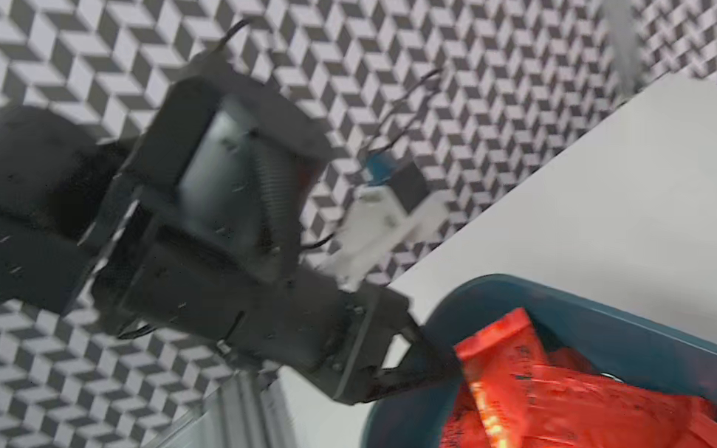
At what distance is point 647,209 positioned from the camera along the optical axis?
1.686 ft

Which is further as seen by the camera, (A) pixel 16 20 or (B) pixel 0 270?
(A) pixel 16 20

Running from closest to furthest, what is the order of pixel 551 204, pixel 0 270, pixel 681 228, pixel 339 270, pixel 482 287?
pixel 0 270 < pixel 339 270 < pixel 482 287 < pixel 681 228 < pixel 551 204

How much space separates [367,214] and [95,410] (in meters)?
0.526

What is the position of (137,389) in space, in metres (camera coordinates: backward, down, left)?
(-0.663, 0.200, 0.272)

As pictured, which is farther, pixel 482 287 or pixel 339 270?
pixel 482 287

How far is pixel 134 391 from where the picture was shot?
0.663 metres

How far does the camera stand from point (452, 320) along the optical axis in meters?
0.374

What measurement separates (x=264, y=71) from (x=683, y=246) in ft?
1.581

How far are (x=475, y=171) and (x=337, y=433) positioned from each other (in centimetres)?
41.8

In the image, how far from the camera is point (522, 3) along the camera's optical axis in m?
0.684

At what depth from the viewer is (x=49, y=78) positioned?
0.538 meters

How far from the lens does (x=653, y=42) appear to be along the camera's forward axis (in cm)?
68.1

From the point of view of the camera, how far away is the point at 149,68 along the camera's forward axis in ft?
1.833

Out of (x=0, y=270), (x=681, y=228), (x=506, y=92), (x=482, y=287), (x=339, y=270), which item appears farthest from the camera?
(x=506, y=92)

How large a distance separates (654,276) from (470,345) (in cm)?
23.3

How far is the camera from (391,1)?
0.622 metres

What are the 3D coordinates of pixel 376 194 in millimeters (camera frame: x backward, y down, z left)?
(-309, -15, -14)

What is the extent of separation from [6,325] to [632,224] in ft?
2.241

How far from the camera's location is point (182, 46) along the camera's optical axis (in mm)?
560

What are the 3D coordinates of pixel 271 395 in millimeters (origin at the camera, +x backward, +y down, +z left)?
(-609, 197, 100)

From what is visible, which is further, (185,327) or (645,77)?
(645,77)

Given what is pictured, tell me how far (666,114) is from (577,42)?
185mm
